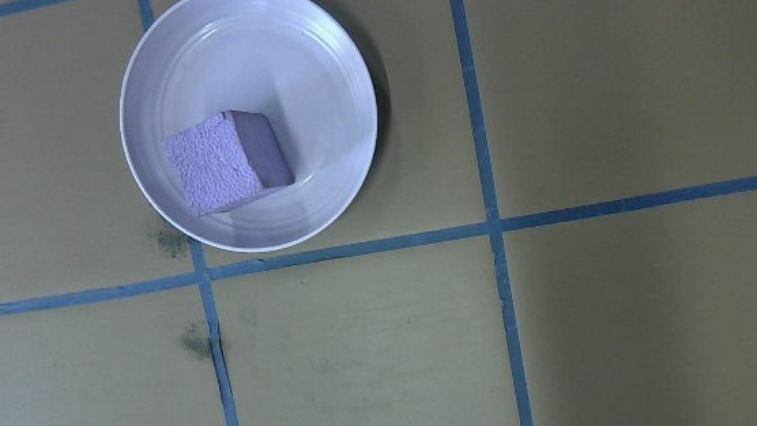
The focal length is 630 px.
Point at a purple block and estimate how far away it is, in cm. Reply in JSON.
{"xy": [228, 159], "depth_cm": 42.7}
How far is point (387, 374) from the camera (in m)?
0.507
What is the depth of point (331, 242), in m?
0.500
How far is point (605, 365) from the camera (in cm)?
49.1
